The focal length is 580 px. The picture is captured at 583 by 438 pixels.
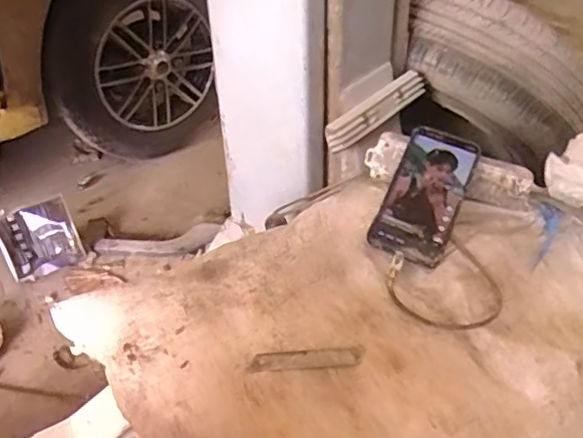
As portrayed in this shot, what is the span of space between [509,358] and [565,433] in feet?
0.218

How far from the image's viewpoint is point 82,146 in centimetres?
158.7

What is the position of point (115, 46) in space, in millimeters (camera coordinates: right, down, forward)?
(-431, -422, 1420)

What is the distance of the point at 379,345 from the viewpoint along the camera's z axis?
49.7 centimetres

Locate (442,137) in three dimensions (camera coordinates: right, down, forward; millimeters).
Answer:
(165, -90, 647)

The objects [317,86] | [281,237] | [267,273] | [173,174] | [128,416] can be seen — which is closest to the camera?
[128,416]

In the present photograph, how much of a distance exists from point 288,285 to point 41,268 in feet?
2.824

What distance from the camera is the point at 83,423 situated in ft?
2.663

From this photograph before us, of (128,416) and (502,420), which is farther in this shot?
(128,416)

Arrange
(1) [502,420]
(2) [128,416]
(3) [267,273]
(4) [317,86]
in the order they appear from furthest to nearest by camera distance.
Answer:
1. (4) [317,86]
2. (3) [267,273]
3. (2) [128,416]
4. (1) [502,420]

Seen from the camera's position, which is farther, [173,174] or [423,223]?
[173,174]

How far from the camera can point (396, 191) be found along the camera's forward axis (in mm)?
610

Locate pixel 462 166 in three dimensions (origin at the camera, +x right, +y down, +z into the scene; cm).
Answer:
(18.1, -5.6, 62.4)

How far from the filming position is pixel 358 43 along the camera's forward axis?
85.9 centimetres

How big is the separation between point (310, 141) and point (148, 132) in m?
0.870

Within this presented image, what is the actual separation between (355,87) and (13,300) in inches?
33.92

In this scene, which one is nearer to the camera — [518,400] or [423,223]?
[518,400]

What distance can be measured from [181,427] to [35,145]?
4.005ft

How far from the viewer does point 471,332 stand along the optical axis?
0.504 m

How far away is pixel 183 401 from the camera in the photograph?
48.9 cm

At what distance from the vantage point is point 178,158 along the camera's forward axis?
1.643 m

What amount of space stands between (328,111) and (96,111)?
0.858 meters

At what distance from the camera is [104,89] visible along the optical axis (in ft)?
4.861
